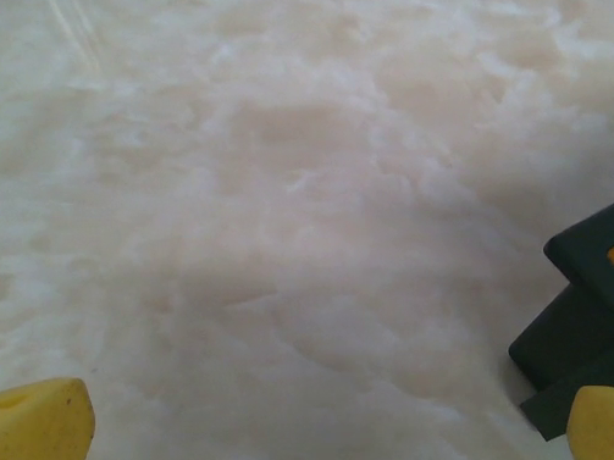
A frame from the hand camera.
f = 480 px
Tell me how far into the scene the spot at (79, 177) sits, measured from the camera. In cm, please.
roughly 23.7 cm

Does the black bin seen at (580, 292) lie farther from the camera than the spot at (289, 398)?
no

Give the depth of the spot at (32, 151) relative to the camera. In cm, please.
roughly 24.7 cm

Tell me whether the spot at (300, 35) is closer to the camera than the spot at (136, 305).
no

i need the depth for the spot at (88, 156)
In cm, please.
roughly 24.3 cm

